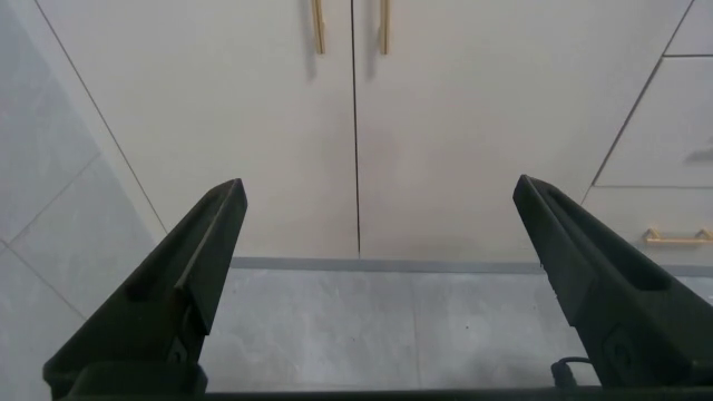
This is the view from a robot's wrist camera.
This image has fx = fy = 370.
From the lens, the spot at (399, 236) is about 639 mm away.
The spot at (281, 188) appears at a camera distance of 581 mm.
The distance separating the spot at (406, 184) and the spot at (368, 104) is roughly 145 mm.
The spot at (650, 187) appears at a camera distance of 546 mm.
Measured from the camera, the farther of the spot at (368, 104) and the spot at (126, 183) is the spot at (126, 183).
